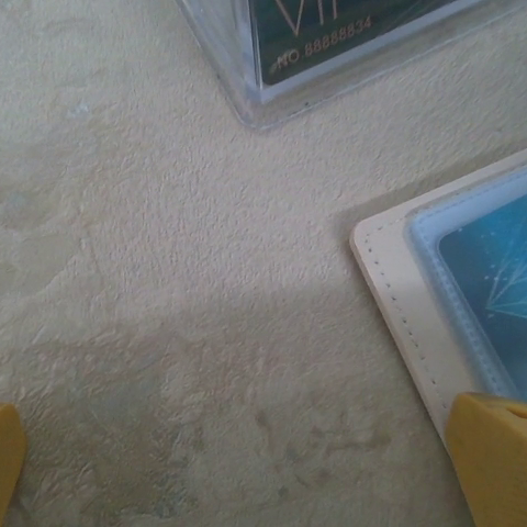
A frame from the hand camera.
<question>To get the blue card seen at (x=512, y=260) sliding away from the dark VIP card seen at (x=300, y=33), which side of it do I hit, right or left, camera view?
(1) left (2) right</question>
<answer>1</answer>
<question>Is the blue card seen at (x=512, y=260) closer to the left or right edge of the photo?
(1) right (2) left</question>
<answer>1</answer>
